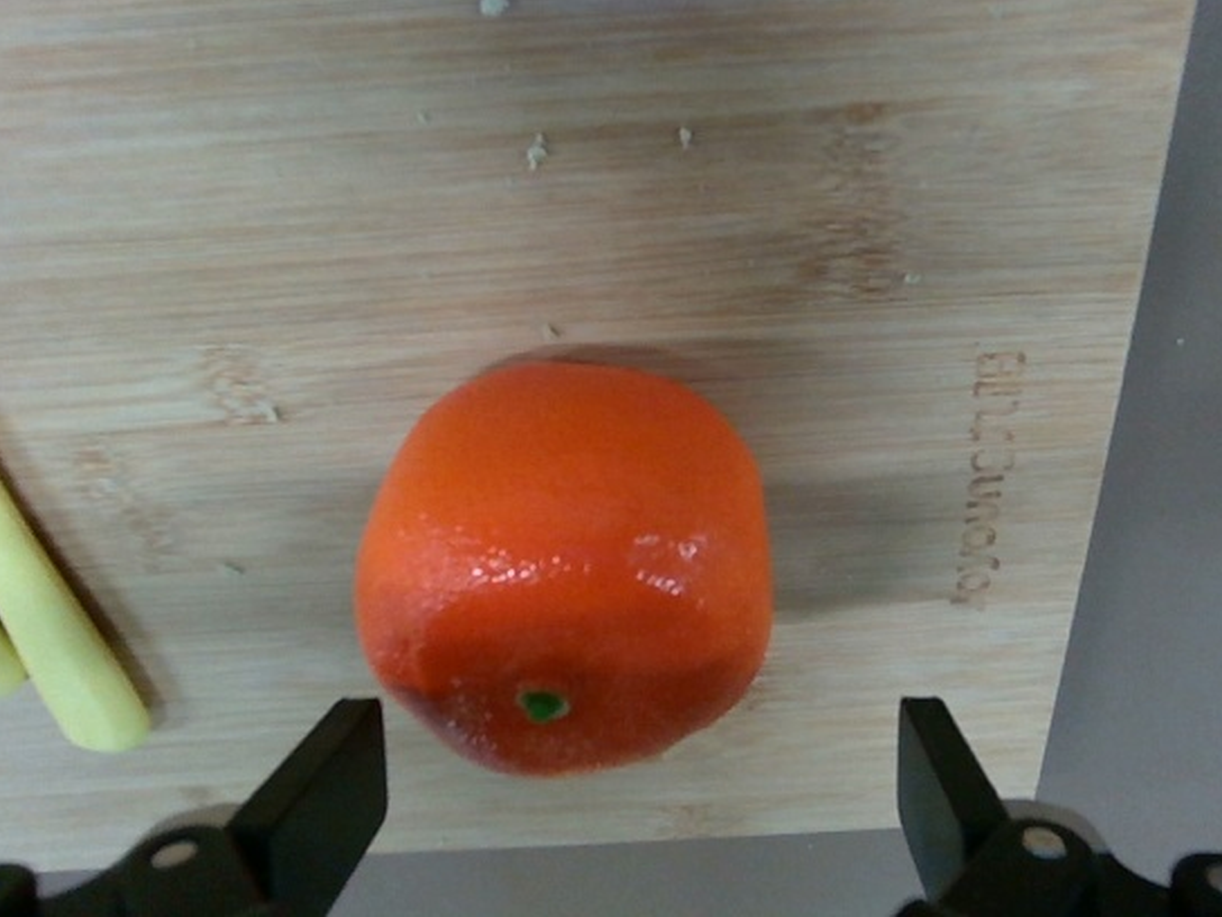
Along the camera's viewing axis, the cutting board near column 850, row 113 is 5.9 in out.
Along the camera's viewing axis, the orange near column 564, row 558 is 5.2 in out.
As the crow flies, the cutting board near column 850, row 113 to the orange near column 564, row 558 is 3.5 in.
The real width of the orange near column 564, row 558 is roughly 2.7 in.
